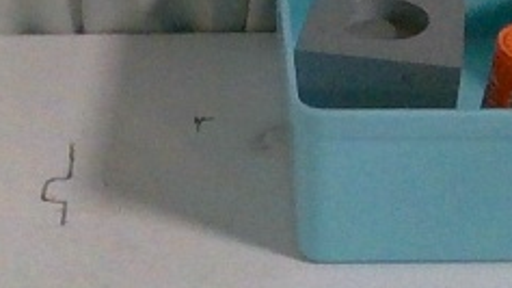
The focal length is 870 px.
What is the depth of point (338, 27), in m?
0.469
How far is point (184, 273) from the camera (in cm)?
43.9
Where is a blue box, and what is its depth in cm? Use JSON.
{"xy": [383, 180], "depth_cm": 40.8}
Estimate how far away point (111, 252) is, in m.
0.452
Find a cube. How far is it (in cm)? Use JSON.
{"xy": [379, 46], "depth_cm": 45.6}
